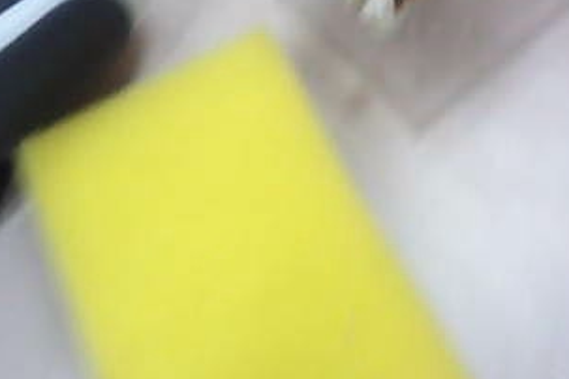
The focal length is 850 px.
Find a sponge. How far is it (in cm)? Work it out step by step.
Location: (278, 372)
Edge pixels: (95, 371), (375, 231)
Apparent size = √((375 - 95)² + (371 - 231)²) = 313 px
Real size ≈ 6.6 cm
Depth = focal length × real size / apparent size = 850 × 6.6 / 313 = 17.9 cm
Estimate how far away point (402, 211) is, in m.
0.220
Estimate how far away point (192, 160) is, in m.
0.197
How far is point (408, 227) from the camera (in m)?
0.217
